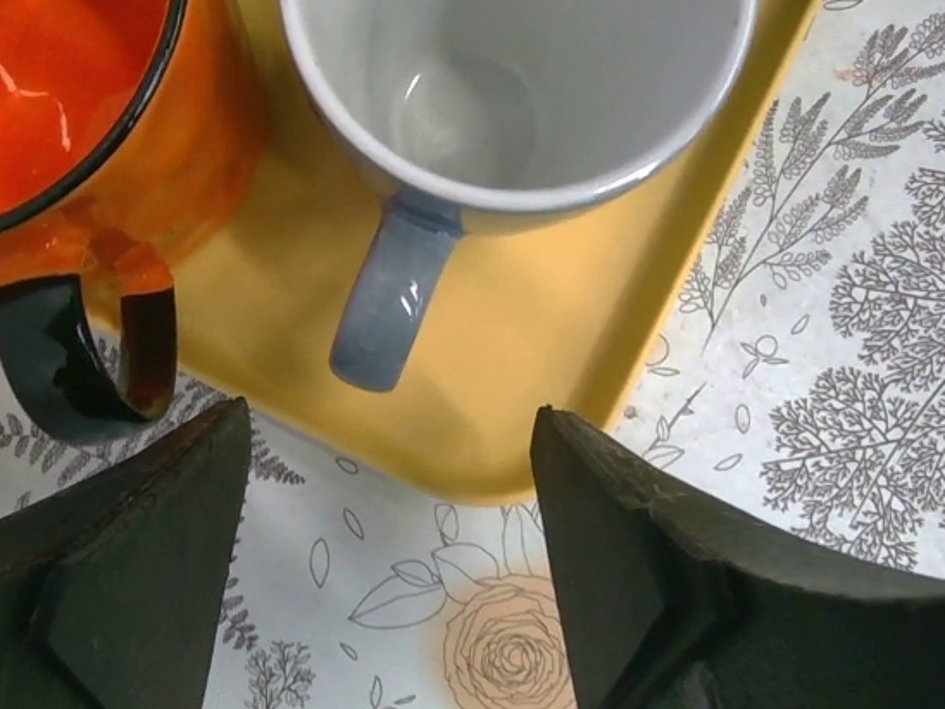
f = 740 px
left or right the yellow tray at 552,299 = right
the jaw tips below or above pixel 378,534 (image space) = above
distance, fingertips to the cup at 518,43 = 0.092 metres
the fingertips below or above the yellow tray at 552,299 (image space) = below
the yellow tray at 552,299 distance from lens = 0.192 metres
